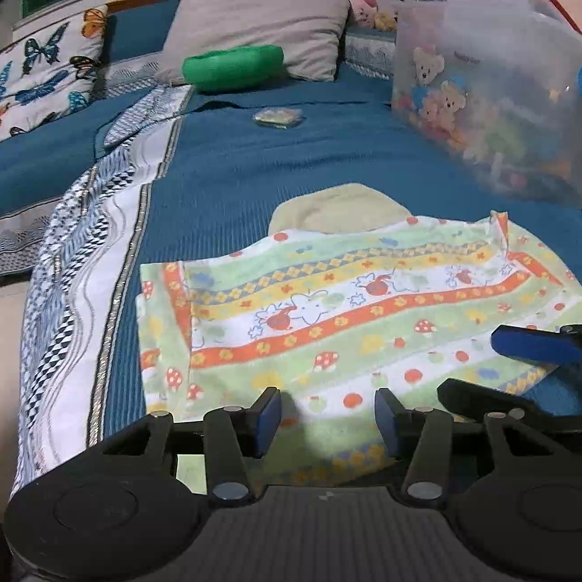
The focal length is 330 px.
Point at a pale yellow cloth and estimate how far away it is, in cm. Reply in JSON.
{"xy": [342, 209], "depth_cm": 28.5}
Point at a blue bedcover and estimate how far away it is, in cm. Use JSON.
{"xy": [233, 168], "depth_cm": 34.1}
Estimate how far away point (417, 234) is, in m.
0.260
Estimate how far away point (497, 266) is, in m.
0.255
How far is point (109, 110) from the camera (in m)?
0.641
